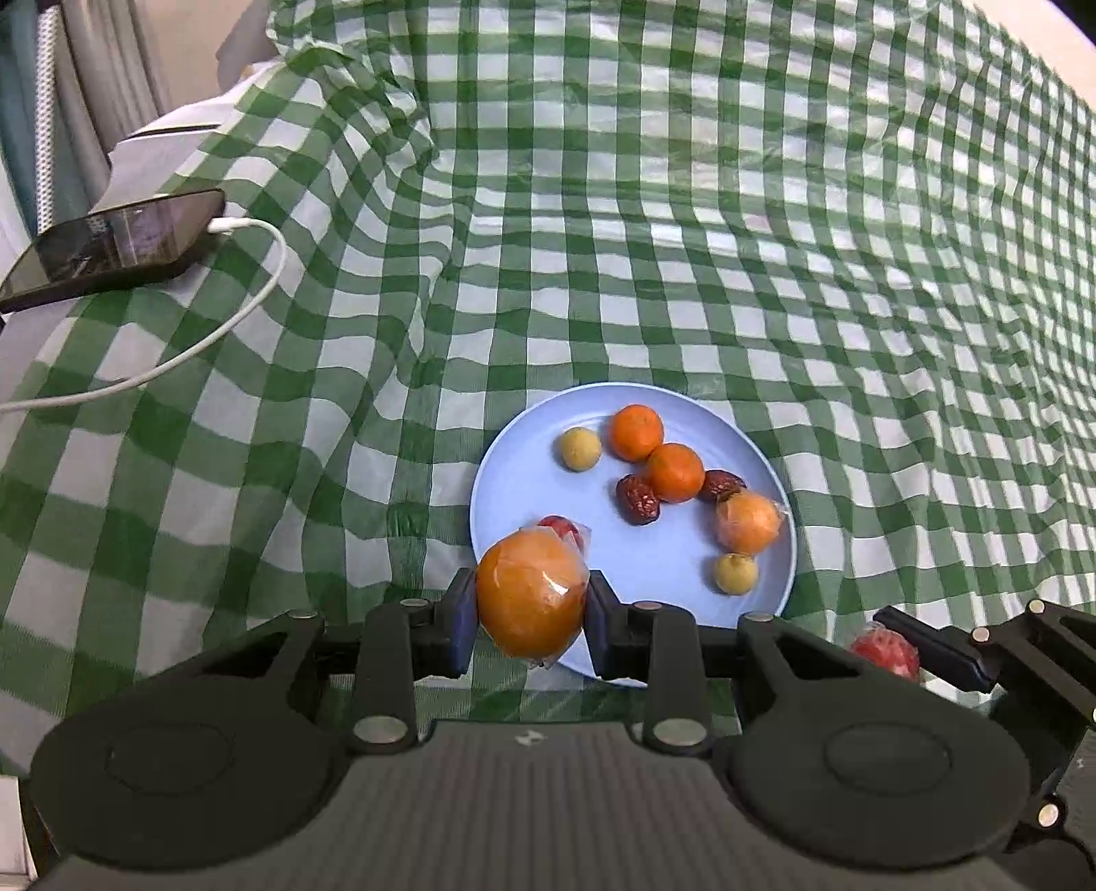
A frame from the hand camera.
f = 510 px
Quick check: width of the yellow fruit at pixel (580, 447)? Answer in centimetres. Around 2.6 centimetres, I'd say.
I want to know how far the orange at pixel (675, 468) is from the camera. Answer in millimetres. 303 millimetres from the camera.
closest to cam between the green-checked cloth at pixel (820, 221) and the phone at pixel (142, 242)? The phone, I think.
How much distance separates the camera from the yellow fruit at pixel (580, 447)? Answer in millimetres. Roughly 317 millimetres from the viewpoint.
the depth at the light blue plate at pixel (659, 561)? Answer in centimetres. The camera is 29.7 centimetres from the light blue plate at pixel (659, 561).
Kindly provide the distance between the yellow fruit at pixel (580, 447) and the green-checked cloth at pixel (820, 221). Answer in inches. approx 18.9 inches
